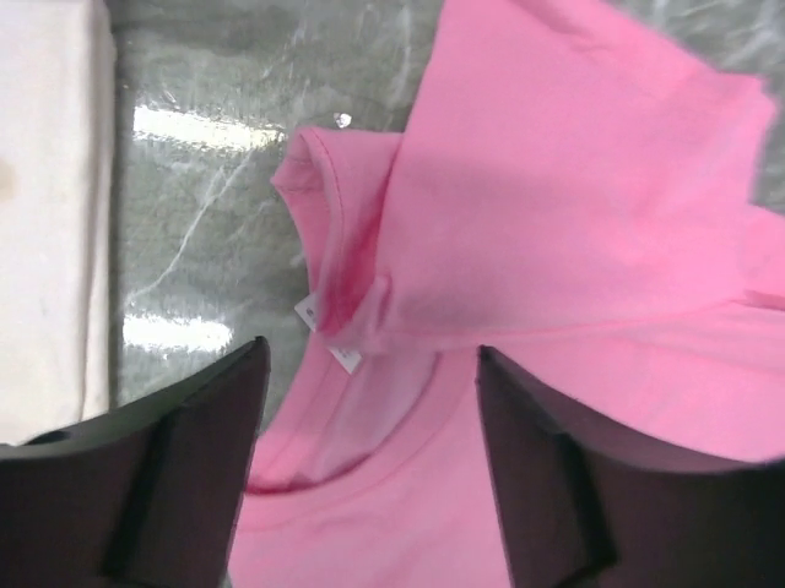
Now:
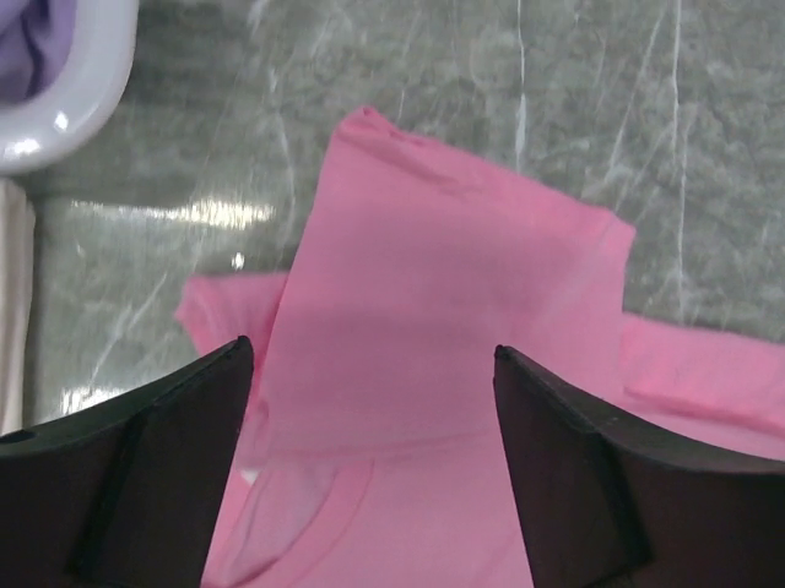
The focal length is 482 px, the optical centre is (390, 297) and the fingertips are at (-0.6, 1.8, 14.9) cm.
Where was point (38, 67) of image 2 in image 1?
out of view
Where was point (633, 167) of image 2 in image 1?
[779, 33]
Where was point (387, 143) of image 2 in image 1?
out of view
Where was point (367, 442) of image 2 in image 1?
[478, 328]
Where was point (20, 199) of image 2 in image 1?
[104, 16]
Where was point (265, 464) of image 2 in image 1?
[370, 349]
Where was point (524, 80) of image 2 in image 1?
out of view
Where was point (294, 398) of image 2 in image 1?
[412, 271]
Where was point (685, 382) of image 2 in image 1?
out of view
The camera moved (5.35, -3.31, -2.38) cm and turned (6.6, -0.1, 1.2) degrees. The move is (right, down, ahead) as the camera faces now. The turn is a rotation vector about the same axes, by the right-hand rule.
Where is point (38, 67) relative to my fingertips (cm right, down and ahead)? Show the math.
In image 1: out of view, so can't triangulate
Depth by eye: about 17.3 cm
Right of the camera: about -12.8 cm
Down from the camera: about -8.4 cm
Offset = (right, down, depth) - fingertips = (-12.8, -8.4, 17.3) - (-0.6, 1.8, 14.9) = (-12.2, -10.2, 2.4) cm
Would closing now pinch that exact spot? no
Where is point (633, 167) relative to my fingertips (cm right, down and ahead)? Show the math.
In image 1: (779, 33)
Lens distortion: small
Without the rotation = (779, 33) rotated by (-6.6, 0.1, -1.2) degrees = (754, 93)
Shift in x = 754 - 633 = 121 px
Pixels from centre = 754 - 390 = 364 px
Depth = (focal length * move right - pixels from centre * move ahead) / shift = (482 * 5.35 - 364 * (-2.38)) / 121 = (2578.7 - (-866.32)) / 121 = 3445.02 / 121 = 28.5 cm
Right of the camera: about 14.5 cm
Down from the camera: about -7.8 cm
Offset = (right, down, depth) - fingertips = (14.5, -7.8, 28.5) - (-0.6, 1.8, 14.9) = (15.1, -9.6, 13.6) cm
Would closing now pinch that exact spot? no
